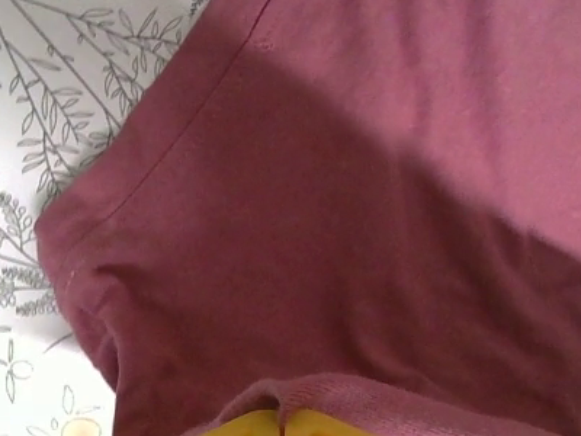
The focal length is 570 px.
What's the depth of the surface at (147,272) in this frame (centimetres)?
18.3 cm

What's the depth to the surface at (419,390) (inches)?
8.6 in

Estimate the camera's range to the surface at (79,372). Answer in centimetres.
18.4 cm

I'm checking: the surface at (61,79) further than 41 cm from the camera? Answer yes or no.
no

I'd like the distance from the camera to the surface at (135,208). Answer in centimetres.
18.0 cm

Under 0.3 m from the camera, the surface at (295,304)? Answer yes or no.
yes

